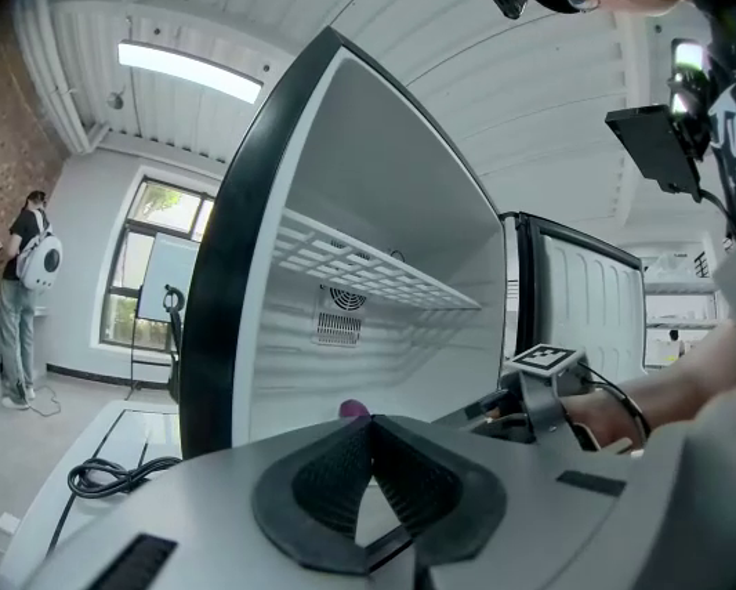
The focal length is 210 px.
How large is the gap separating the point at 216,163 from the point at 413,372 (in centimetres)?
340.9

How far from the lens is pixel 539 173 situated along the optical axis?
5.762 feet

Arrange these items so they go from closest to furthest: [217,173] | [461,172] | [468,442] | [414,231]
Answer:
1. [468,442]
2. [461,172]
3. [414,231]
4. [217,173]

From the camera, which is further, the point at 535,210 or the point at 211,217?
the point at 535,210

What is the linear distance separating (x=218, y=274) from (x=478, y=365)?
1.262 feet

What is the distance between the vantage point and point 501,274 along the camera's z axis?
336 millimetres

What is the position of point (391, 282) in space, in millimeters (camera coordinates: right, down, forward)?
(30, -16, 269)

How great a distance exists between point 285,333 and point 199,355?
233mm

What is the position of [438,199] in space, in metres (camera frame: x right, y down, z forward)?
(0.108, -0.149, 0.304)

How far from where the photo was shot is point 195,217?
7.943 feet

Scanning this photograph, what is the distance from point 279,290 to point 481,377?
35.9 cm

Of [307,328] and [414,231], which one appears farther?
[414,231]

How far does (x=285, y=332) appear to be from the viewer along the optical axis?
0.289 m

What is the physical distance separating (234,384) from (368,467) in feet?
0.264

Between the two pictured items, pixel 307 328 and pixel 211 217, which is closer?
pixel 211 217

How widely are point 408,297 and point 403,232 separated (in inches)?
5.48

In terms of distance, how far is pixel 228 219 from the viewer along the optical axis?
0.247 feet

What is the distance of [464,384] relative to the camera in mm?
338

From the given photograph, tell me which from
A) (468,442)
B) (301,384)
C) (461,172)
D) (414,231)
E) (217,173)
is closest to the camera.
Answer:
(468,442)

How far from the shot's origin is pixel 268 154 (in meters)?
0.086

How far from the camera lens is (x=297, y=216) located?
0.132m

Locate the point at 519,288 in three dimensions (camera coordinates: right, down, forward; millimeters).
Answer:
(258, -16, 311)

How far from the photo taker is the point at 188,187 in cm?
231.2
